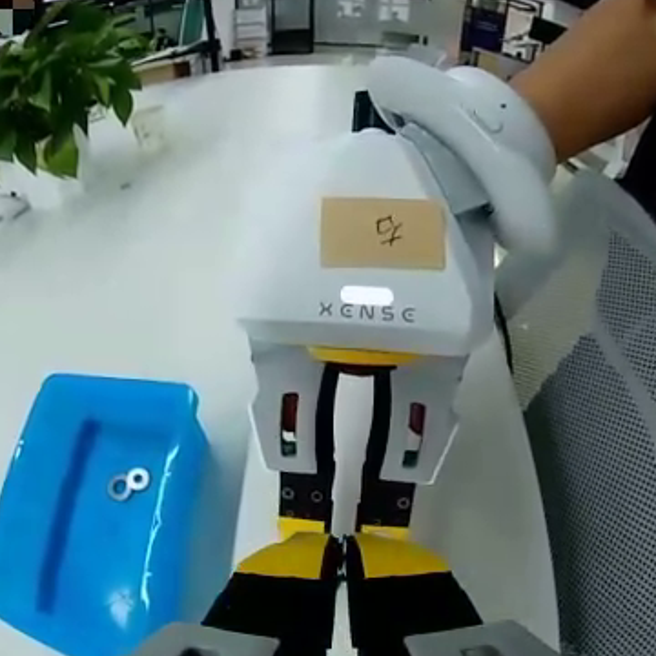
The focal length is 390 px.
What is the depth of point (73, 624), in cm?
15.2
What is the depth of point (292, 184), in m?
0.079
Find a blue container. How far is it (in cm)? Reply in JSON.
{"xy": [86, 567], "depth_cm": 17.9}
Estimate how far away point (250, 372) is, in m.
0.284
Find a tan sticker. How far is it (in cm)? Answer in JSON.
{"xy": [365, 232], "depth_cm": 7.7}
